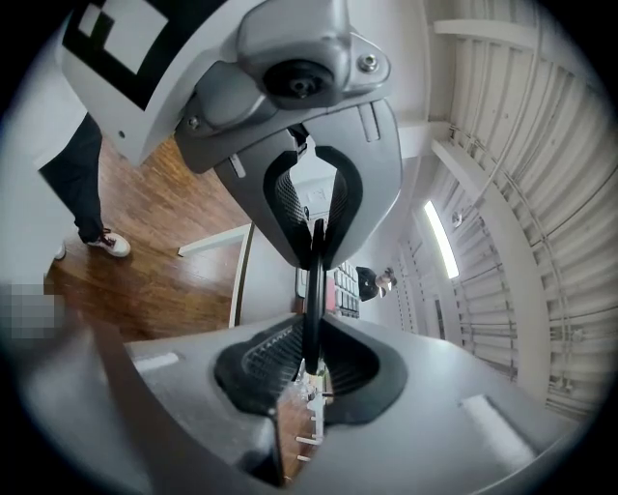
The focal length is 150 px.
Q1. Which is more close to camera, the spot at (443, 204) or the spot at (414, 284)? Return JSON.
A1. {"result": "spot at (443, 204)"}

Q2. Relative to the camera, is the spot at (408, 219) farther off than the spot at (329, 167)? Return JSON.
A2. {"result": true}

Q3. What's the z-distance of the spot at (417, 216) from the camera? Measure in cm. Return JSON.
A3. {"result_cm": 298}

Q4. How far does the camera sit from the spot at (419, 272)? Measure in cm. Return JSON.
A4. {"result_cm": 367}

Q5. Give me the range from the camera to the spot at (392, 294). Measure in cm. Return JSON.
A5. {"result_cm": 542}

